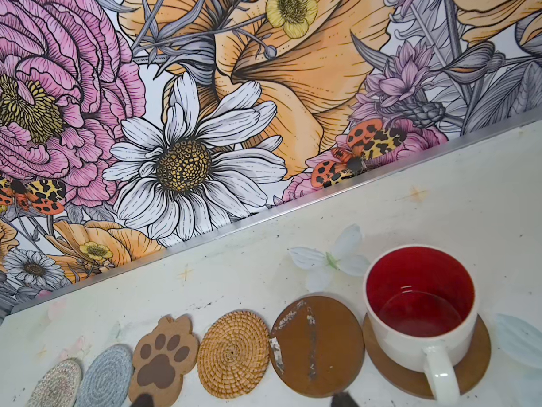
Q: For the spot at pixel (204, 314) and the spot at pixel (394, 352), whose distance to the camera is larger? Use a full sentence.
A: Of the spot at pixel (204, 314) and the spot at pixel (394, 352), the camera is farther from the spot at pixel (204, 314).
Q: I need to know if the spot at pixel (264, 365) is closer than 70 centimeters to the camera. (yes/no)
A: Yes
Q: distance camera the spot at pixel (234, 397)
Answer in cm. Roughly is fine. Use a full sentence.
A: Relative to the camera, the spot at pixel (234, 397) sits at a depth of 33 centimeters.
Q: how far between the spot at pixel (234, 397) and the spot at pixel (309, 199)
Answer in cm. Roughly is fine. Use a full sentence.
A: Going straight from the spot at pixel (234, 397) to the spot at pixel (309, 199) covers 31 centimeters.
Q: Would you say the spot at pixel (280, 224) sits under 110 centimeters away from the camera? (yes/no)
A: Yes
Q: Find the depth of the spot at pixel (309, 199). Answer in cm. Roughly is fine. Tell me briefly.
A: The spot at pixel (309, 199) sits 52 centimeters from the camera.
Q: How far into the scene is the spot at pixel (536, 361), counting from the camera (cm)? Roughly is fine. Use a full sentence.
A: Measured from the camera, the spot at pixel (536, 361) is 27 centimeters away.
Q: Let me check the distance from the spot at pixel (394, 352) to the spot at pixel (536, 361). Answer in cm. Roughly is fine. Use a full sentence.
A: Taking depth into account, the spot at pixel (394, 352) and the spot at pixel (536, 361) are 12 centimeters apart.
